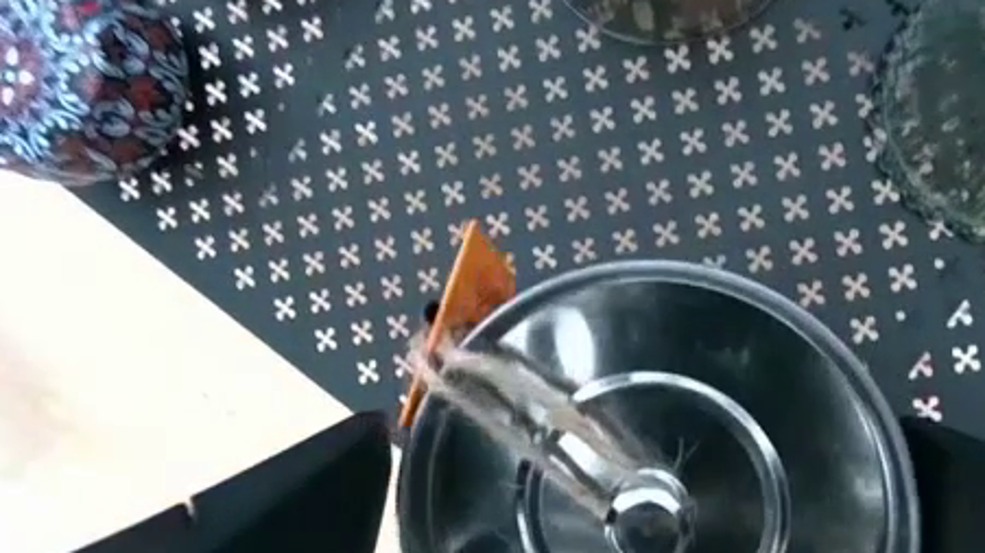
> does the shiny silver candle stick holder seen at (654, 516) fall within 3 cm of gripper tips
yes
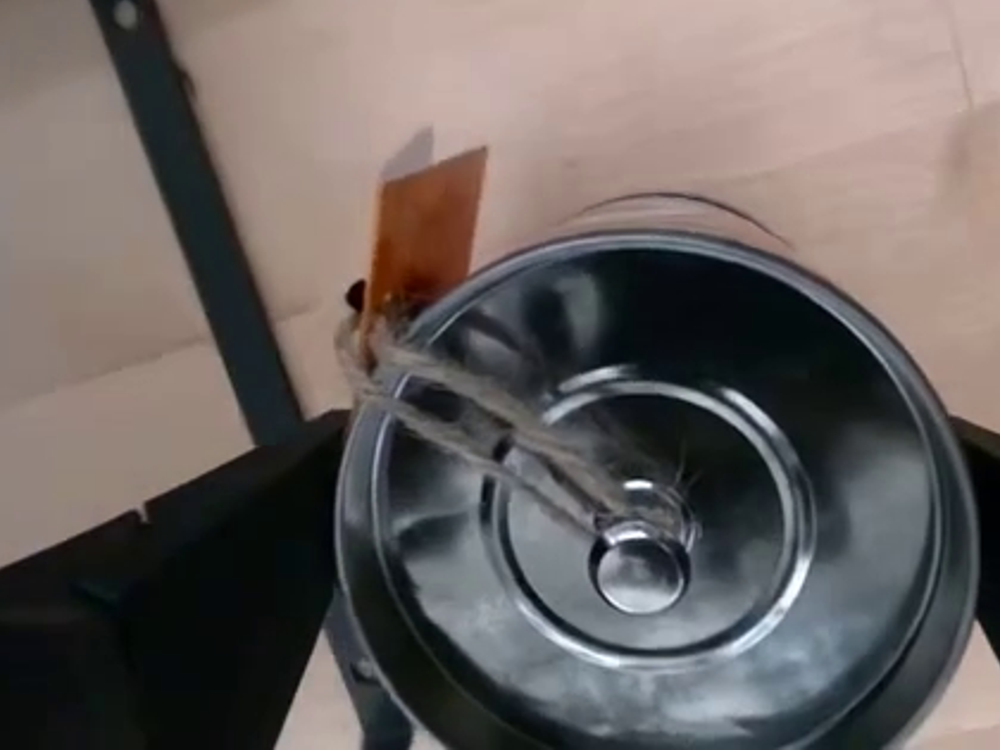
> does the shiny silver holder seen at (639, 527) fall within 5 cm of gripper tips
yes
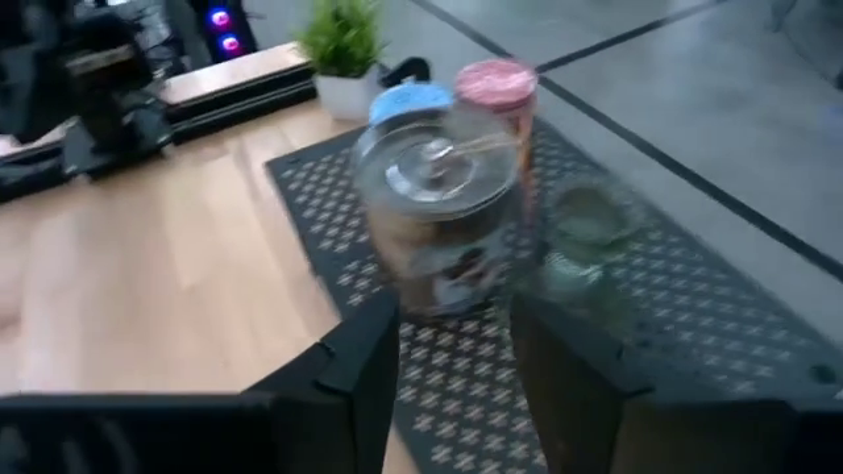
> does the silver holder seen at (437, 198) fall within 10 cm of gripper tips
yes
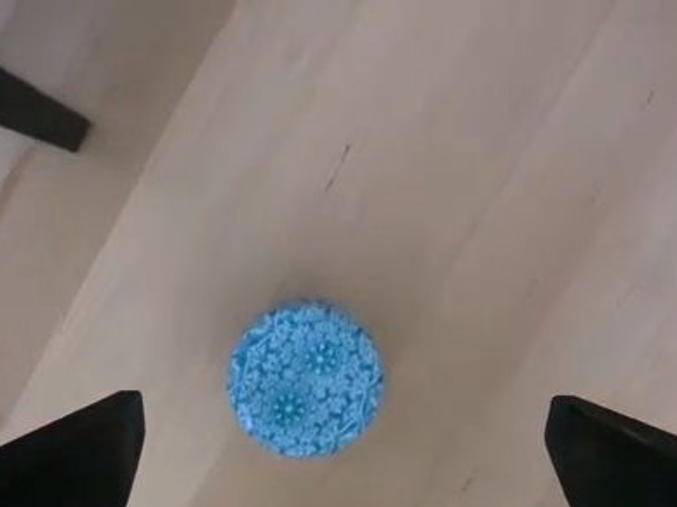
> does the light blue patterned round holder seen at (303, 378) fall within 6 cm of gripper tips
no
